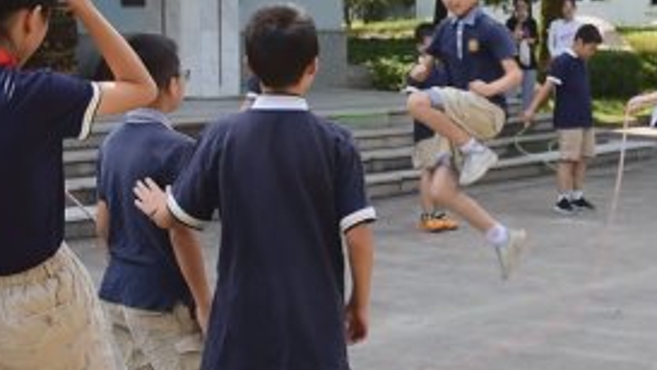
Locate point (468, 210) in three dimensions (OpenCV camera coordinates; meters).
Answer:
(0.77, 0.14, 8.34)

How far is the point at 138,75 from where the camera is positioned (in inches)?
160

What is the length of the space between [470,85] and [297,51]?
4684mm

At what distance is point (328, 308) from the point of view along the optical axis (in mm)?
4152

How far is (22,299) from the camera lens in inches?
150

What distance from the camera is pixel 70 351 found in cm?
387

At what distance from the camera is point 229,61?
1495cm

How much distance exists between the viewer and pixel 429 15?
5342cm

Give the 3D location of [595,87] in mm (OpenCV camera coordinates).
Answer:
(4174, -1521, 23372)

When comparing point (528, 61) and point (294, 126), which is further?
point (528, 61)

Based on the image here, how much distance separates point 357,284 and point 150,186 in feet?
2.30

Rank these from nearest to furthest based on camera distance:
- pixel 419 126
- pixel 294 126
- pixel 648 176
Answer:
pixel 294 126, pixel 419 126, pixel 648 176

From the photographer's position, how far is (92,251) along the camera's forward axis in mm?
10663

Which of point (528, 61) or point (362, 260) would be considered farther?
point (528, 61)

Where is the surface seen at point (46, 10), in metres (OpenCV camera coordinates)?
(-0.72, -0.45, 3.93)

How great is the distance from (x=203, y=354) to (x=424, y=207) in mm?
7366

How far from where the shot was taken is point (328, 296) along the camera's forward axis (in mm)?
4155

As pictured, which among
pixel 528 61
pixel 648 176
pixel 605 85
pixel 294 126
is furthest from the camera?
pixel 605 85

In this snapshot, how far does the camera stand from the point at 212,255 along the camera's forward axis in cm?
1005

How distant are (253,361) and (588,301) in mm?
4839

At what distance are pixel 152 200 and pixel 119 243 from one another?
0.39m

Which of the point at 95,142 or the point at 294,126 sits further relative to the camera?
the point at 95,142

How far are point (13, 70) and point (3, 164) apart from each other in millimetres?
238
